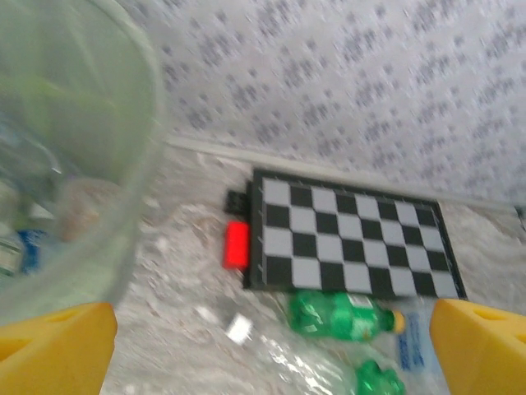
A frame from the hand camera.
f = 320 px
- Answer right or left: where is the red block at pixel x=237, y=244 relative to the bin at pixel x=74, y=164 in the photo?
- Right
- To sit in the horizontal centre of the image, should the green bottle move right or left?
- Left
- To reach the green bottle, which vertical direction in the picture must the red block at pixel x=237, y=244 travel?
- Down
- In the image, going from the bin at pixel x=74, y=164 to the red block at pixel x=237, y=244, is the direction up or down?
- Down
- Is the gripper's fingertip position short of the red block at pixel x=237, y=244 after moving 50 cm forward? Yes or no?
- No
